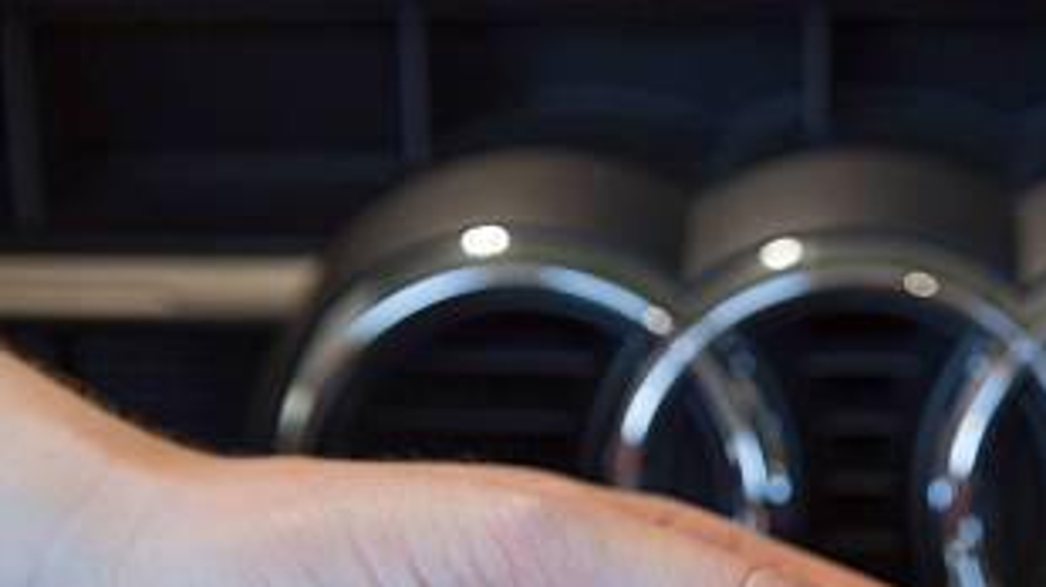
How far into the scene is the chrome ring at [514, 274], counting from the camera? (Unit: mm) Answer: 663 mm
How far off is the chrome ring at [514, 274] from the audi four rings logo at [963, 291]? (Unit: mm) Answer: 82 mm
